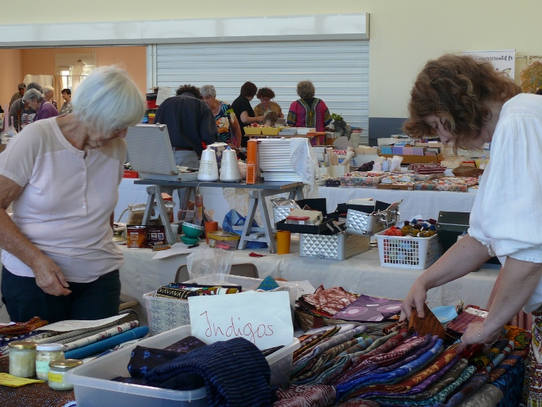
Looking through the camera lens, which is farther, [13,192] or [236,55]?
[236,55]

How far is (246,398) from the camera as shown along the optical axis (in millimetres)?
1131

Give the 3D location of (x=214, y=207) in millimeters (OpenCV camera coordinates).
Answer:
(-465, 35, 5641)

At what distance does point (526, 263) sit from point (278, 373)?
53 centimetres

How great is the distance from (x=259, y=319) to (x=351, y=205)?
1.77 metres

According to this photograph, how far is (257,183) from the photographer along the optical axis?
3.25m

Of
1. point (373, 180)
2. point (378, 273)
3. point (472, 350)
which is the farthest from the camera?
point (373, 180)

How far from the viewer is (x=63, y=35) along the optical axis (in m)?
10.9

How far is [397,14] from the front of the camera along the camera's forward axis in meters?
9.22

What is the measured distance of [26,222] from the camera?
83.5 inches

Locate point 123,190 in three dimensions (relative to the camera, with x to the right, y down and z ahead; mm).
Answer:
(-1312, -114, 6071)

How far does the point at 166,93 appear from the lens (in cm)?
705

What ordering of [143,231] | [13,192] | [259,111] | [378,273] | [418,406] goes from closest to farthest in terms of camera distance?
1. [418,406]
2. [13,192]
3. [378,273]
4. [143,231]
5. [259,111]

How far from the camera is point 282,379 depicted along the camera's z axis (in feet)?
4.45

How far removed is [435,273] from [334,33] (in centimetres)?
820

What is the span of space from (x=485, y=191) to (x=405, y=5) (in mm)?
8408

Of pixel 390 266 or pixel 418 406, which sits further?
pixel 390 266

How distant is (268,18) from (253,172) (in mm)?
6928

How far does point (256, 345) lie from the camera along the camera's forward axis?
1382 millimetres

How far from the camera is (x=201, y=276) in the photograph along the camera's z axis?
2127 millimetres

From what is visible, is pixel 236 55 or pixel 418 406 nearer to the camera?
pixel 418 406

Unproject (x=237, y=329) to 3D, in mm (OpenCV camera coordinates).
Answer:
(-70, 264, 1422)

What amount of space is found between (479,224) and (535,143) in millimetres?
280
